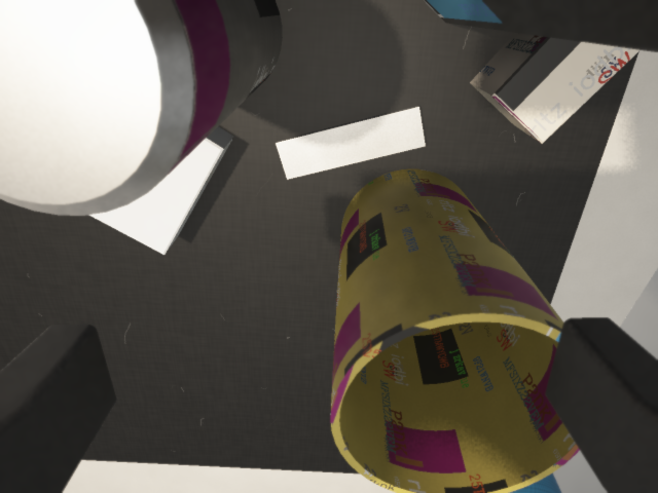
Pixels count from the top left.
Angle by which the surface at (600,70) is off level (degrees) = 0°
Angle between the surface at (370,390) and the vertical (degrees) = 2°
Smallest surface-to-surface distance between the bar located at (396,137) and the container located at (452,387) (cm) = 0.9 centimeters
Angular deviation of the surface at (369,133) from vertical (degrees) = 90°
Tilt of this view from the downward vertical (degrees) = 28°
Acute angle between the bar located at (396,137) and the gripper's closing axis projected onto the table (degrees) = 14°
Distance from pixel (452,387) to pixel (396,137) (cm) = 11.1 centimeters
